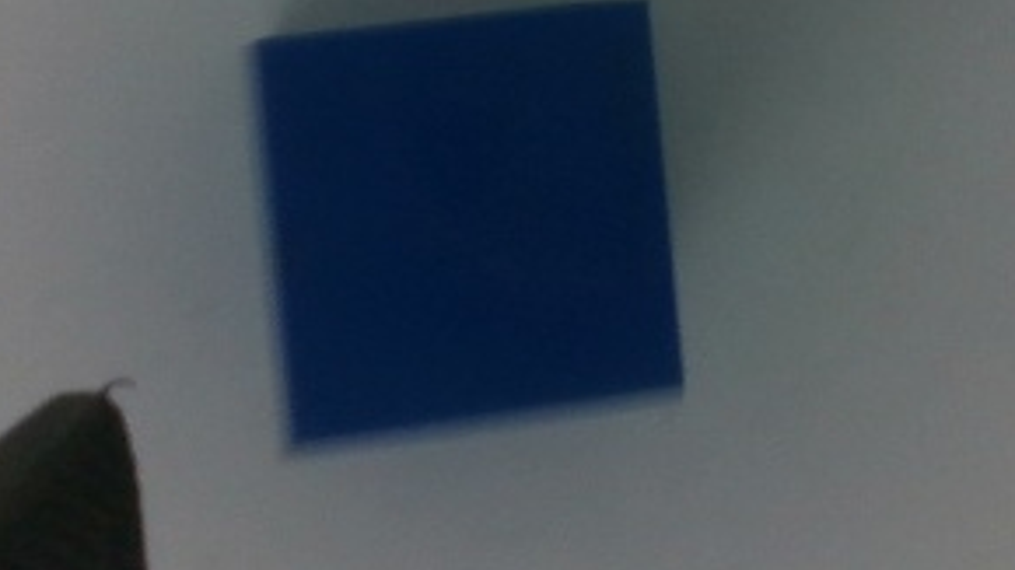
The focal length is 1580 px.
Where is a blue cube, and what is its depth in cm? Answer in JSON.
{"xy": [456, 134], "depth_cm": 20.4}
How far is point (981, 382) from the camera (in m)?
0.266
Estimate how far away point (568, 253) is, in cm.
20.8
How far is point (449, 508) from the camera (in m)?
0.256
